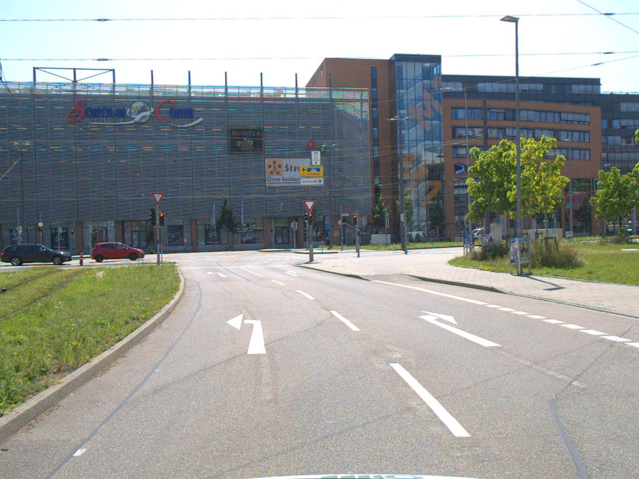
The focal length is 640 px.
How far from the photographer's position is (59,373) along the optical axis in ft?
23.5

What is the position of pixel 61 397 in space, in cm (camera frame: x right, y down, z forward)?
(-248, 145, 629)

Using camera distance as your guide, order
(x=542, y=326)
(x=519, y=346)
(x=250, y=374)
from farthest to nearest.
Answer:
1. (x=542, y=326)
2. (x=519, y=346)
3. (x=250, y=374)

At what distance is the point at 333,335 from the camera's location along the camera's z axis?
34.2 feet

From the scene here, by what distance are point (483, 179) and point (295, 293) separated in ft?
59.1

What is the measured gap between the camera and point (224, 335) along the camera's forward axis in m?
10.7

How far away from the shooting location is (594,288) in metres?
16.8

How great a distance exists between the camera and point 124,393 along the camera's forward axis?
6.63 metres

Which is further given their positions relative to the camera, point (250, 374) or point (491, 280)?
point (491, 280)

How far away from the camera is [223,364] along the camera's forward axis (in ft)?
26.5

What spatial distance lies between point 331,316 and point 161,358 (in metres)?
5.01

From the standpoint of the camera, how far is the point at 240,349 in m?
9.25

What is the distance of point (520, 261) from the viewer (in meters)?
22.4

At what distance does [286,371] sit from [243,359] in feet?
3.28

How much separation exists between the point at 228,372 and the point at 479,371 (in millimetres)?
2890

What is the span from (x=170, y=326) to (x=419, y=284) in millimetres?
12299

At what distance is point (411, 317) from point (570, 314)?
10.3 ft

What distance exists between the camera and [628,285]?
1704 centimetres

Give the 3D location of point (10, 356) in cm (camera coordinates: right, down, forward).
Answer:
(-370, 134, 785)

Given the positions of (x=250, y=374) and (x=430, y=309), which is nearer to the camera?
(x=250, y=374)

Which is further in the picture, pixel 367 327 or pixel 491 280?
pixel 491 280

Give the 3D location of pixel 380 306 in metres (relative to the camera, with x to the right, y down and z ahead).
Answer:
(1.40, 1.49, 14.94)

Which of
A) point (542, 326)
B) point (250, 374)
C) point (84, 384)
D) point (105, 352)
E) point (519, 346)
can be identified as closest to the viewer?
point (84, 384)
